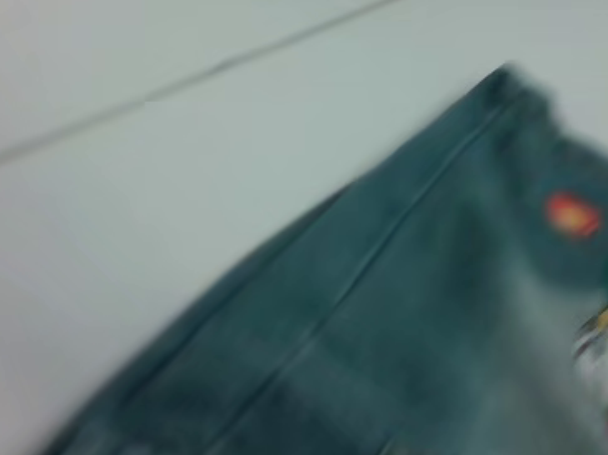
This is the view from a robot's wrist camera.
The distance between the lens and the shorts at <420, 332> is 42.8 cm.
Seen from the camera, the surface at <62, 292> lies at a depth of 39.5 cm.
Of the surface at <367, 40> and the surface at <358, 385>, the camera is closer to the surface at <358, 385>.
Seen from the camera, the surface at <327, 22> lies at a depth of 58.5 cm.
The distance from the camera to the surface at <22, 110> is 45.8 cm.
